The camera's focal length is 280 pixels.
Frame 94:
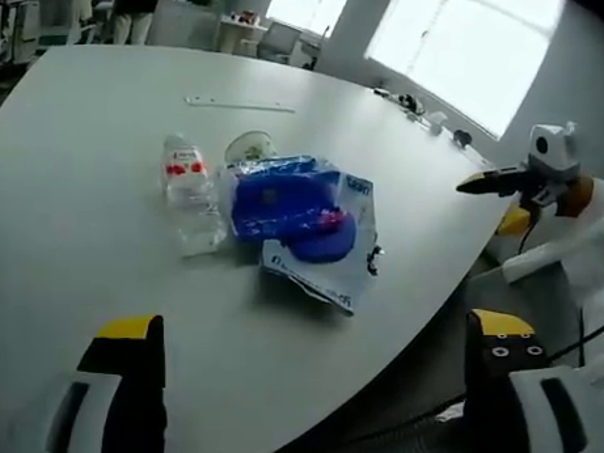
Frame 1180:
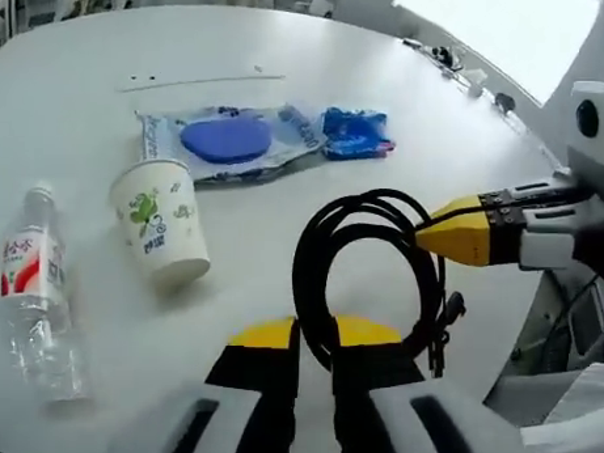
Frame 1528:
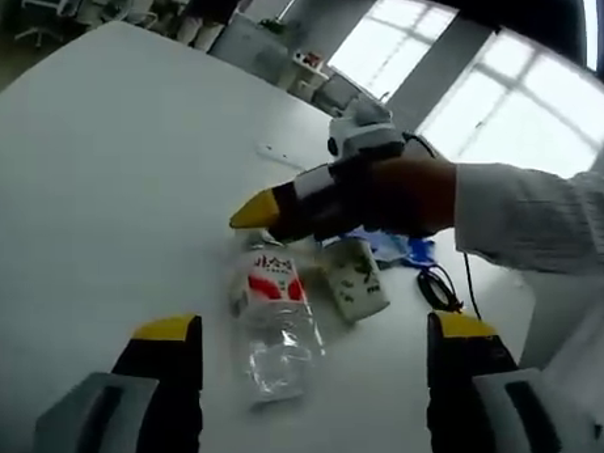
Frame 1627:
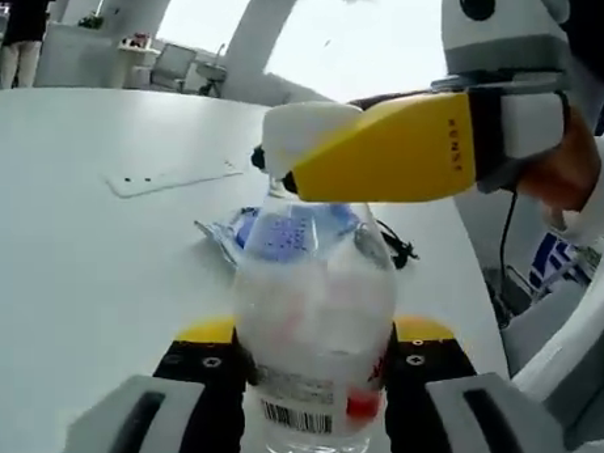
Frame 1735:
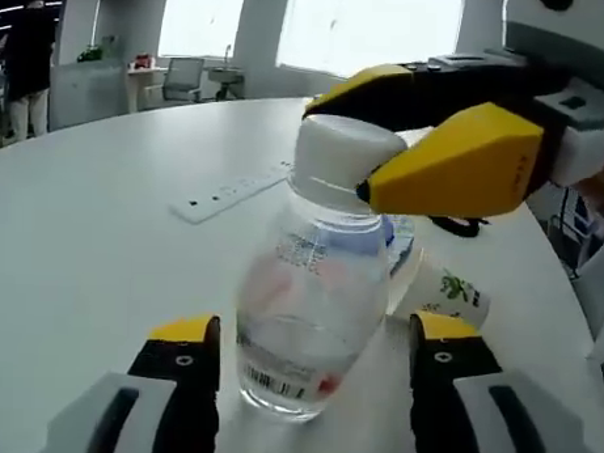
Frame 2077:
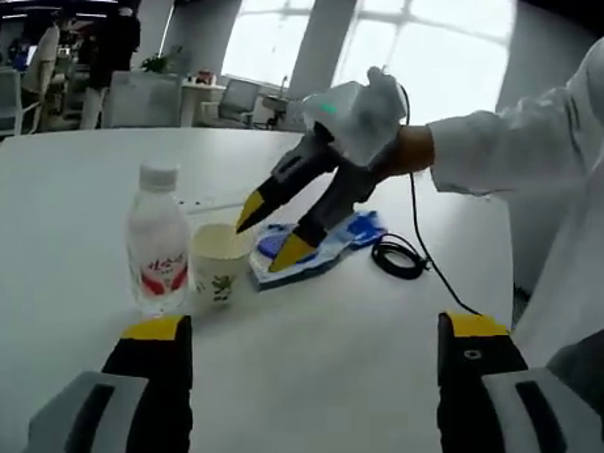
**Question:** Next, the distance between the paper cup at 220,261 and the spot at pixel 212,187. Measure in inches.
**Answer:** 13.9

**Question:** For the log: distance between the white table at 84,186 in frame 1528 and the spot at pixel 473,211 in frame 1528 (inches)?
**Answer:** 14.0

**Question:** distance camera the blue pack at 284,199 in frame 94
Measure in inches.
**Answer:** 12.1

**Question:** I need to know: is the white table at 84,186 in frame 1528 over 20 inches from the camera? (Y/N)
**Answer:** N

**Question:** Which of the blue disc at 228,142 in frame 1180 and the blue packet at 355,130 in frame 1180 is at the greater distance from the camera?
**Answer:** blue packet

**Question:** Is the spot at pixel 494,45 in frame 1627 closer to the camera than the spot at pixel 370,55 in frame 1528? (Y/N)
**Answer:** Y

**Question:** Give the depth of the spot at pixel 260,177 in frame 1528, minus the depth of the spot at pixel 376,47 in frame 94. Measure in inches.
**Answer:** -82.6

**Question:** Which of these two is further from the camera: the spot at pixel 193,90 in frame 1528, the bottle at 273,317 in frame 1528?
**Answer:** spot at pixel 193,90 in frame 1528

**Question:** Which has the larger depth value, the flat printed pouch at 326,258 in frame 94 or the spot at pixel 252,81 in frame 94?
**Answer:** spot at pixel 252,81 in frame 94

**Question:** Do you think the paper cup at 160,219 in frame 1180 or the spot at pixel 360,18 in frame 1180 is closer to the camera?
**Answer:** paper cup at 160,219 in frame 1180

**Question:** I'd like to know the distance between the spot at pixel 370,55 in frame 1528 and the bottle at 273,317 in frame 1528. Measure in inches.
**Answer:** 168.3

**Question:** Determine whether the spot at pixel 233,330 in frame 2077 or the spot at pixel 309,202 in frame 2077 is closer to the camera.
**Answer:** spot at pixel 233,330 in frame 2077

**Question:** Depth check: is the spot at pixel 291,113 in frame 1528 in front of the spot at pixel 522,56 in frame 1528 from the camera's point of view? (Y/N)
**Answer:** Y

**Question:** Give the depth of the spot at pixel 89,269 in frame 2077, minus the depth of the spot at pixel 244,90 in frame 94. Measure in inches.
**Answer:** -15.9

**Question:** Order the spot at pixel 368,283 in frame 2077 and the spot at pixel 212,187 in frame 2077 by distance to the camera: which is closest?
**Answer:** spot at pixel 368,283 in frame 2077

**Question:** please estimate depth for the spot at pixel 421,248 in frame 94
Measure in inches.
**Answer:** 17.0

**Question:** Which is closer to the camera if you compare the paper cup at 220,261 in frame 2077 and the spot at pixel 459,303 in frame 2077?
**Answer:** paper cup at 220,261 in frame 2077

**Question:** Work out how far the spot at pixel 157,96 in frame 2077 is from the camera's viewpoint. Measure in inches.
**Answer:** 51.8

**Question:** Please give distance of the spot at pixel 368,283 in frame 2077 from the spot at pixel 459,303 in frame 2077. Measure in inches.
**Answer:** 7.1

